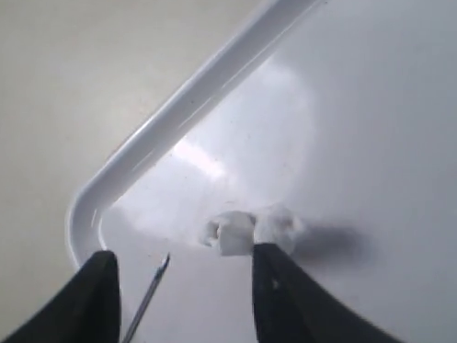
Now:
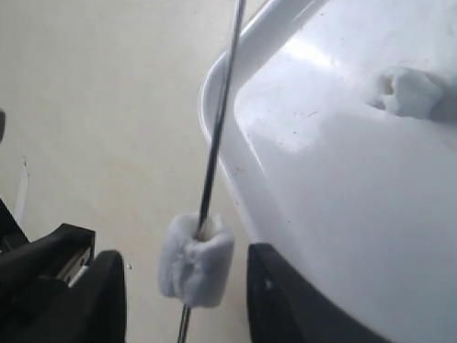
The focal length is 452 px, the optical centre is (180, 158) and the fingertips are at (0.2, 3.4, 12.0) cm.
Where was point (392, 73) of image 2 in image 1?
[218, 221]
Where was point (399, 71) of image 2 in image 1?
[224, 221]
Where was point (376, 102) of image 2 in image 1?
[206, 243]
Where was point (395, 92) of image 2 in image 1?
[219, 238]
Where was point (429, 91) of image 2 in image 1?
[246, 236]
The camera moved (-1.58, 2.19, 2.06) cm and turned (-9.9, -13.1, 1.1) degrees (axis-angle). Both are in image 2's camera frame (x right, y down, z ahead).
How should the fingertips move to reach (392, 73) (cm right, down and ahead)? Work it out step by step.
Same point in image 1: (218, 221)
Lens distortion: small
Corrected for the turn = (218, 221) rotated by (9.9, 13.1, -1.1) degrees = (326, 141)
Disparity in y = 141 − 73 = 68 px
Pixels from centre = 141 − 158 = -17 px
Depth = (focal length × move down − pixels from centre × move ahead) ÷ disparity = (452 × 2.19 − (-17) × 2.06) ÷ 68 = (989.88 − (-35.02)) ÷ 68 = 1024.9 ÷ 68 = 15.1 cm
Right of the camera = (x − centre x) × depth ÷ focal length = (392 − 180) × 15.1 ÷ 452 = 7.1 cm
Down from the camera = (y − centre y) × depth ÷ focal length = (73 − 158) × 15.1 ÷ 452 = -2.8 cm
Offset = (right, down, depth) − fingertips = (7.1, -2.8, 15.1) − (0.2, 3.4, 12.0) = (6.9, -6.2, 3.1) cm
Is that point where the fingertips would close? no
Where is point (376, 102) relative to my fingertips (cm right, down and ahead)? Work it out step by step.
Same point in image 1: (206, 243)
Lens distortion: small
Corrected for the turn = (206, 243) rotated by (9.9, 13.1, -1.1) degrees = (313, 164)
Disparity in x = 313 − 376 = -63 px
Pixels from centre = 313 − 180 = 133 px
Depth = (focal length × move right − pixels from centre × move ahead) ÷ disparity = (452 × (-1.58) − 133 × 2.06) ÷ (-63) = (-714.16 − 273.98) ÷ (-63) = -988.14 ÷ (-63) = 15.7 cm
Right of the camera = (x − centre x) × depth ÷ focal length = (376 − 180) × 15.7 ÷ 452 = 6.8 cm
Down from the camera = (y − centre y) × depth ÷ focal length = (102 − 158) × 15.7 ÷ 452 = -1.9 cm
Offset = (right, down, depth) − fingertips = (6.8, -1.9, 15.7) − (0.2, 3.4, 12.0) = (6.6, -5.3, 3.7) cm
Is that point where the fingertips would close? no
